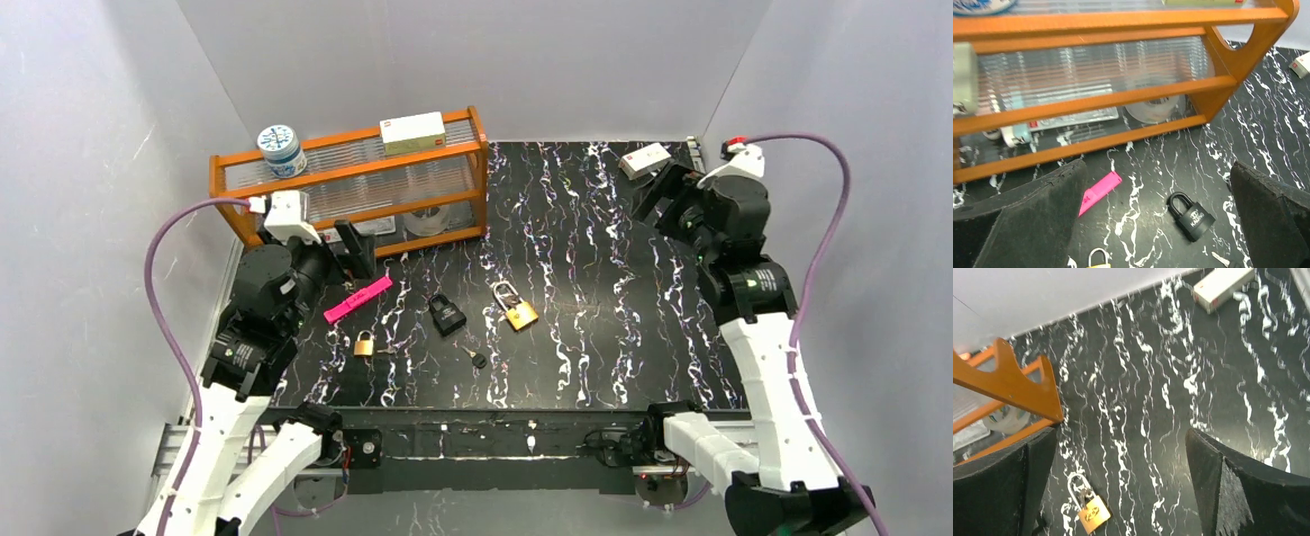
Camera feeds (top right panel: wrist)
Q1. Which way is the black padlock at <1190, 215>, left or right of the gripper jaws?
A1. For the black padlock at <1190, 215>, it's right.

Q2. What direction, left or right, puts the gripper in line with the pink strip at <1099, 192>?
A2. Looks like left.

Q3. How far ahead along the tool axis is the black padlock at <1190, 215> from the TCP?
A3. Roughly 8.4 cm ahead of the tips.

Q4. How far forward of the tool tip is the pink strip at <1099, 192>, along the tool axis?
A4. 11.5 cm forward.

